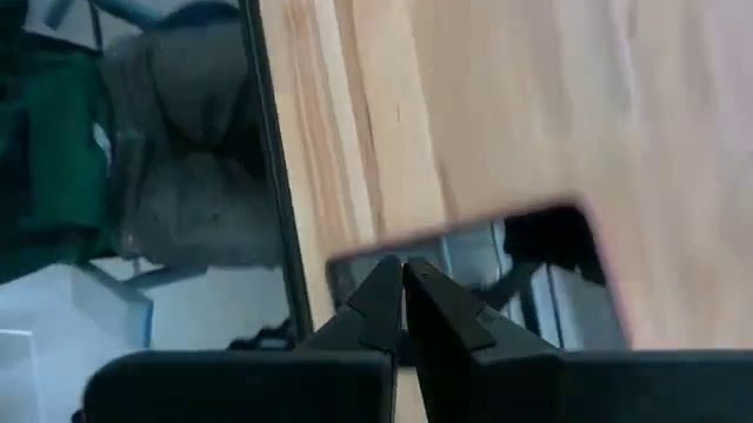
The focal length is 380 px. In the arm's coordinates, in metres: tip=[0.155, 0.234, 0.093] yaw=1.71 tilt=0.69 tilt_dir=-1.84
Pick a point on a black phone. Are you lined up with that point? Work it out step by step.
Black phone: pixel (531, 276)
Where the gripper would land if lowered straight down: (520, 231)
Error right in the picture ≈ 0.006 m
Error up in the picture ≈ -0.023 m
Picture right, in the arm's axes = (cos(yaw), sin(yaw)) = (cos(1.71), sin(1.71)) = (-0.139, 0.990)
Picture up, in the arm's axes = (-sin(yaw), cos(yaw)) = (-0.990, -0.139)
Move = error right × picture right + error up × picture up = 0.006 × (-0.139, 0.990) + (-0.023) × (-0.990, -0.139) = (0.022, 0.009) m
New position = tip + move = (0.155, 0.234) + (0.022, 0.009) = (0.177, 0.243) m
Length of the move = √(0.022² + 0.009²) = 0.024 m
Lined up (within 0.02 m)? 0.024 ≥ 0.02, so no
